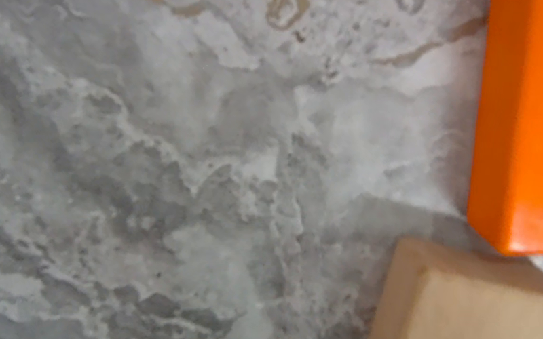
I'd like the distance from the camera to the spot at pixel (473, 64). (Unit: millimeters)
Close to 76 millimeters.
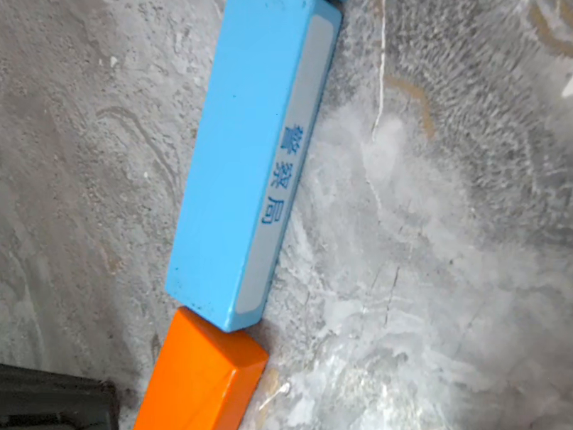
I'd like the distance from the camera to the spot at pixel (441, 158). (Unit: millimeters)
Close to 112 millimeters.
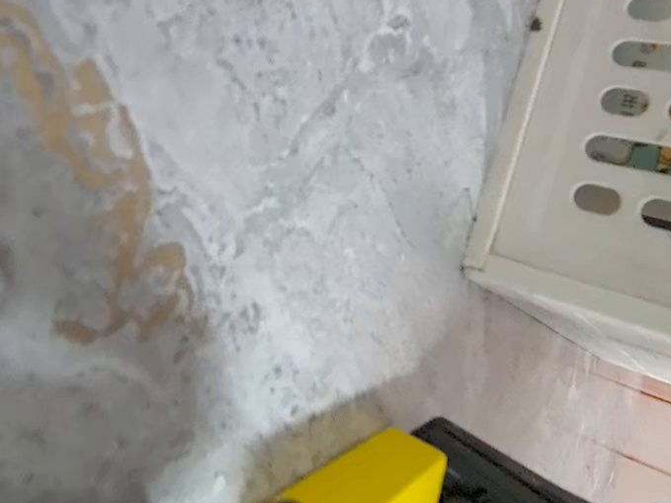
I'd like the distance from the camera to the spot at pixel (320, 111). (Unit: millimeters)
Close to 110 millimeters.
